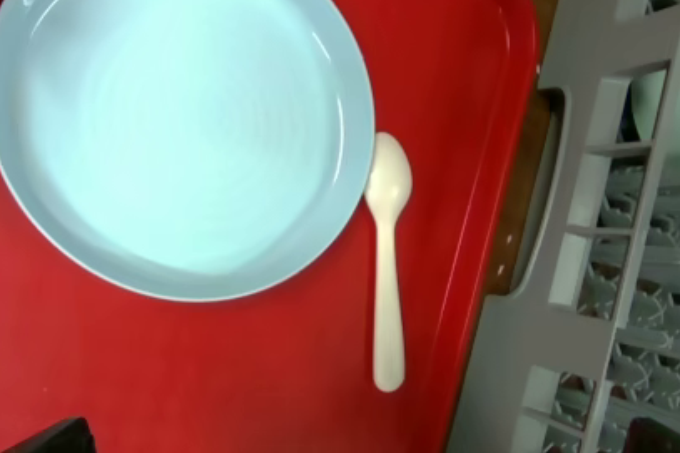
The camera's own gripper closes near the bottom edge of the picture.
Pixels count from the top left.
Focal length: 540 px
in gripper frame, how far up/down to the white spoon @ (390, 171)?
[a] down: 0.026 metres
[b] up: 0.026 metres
a
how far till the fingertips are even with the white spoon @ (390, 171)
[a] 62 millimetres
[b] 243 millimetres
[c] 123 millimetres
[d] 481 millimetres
b
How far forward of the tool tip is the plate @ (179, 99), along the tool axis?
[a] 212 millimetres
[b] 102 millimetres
a
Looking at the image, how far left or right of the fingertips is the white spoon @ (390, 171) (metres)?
right: 0.016 metres
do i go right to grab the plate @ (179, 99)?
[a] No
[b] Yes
a
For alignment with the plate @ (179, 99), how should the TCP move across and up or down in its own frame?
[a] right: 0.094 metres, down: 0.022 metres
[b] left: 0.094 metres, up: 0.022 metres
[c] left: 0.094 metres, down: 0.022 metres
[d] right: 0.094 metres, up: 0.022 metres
b
